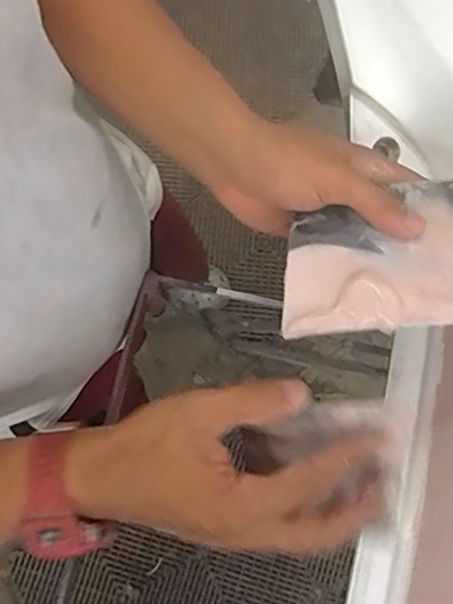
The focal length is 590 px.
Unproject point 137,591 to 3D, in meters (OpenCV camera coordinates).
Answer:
(-0.203, 0.665, 1.388)

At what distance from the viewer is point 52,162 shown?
35.5 cm

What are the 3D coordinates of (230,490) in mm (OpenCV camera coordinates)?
(3, 101, 319)

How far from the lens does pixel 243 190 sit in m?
0.382

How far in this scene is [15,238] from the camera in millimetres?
330

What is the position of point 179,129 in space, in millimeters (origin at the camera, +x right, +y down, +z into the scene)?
(-30, -113, 384)

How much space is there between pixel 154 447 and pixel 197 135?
19.5 cm

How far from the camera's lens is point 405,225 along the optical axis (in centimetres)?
36.1

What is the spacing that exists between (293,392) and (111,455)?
0.110 m

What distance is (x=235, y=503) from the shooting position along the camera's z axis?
316 mm

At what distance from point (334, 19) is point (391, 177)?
0.662ft

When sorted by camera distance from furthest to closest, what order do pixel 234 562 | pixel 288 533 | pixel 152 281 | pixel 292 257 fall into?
pixel 234 562, pixel 152 281, pixel 292 257, pixel 288 533

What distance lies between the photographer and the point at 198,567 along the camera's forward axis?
55.23 inches

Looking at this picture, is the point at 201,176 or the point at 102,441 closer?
the point at 102,441

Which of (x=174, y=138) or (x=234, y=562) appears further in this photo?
(x=234, y=562)

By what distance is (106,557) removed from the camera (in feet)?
4.630

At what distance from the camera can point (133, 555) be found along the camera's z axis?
4.653ft

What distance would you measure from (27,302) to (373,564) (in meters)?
0.305

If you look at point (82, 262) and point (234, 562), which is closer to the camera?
point (82, 262)

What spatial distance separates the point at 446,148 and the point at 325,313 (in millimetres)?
219

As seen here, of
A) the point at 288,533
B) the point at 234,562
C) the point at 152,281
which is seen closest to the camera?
the point at 288,533

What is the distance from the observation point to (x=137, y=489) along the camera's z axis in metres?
0.339

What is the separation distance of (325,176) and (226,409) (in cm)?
14.9
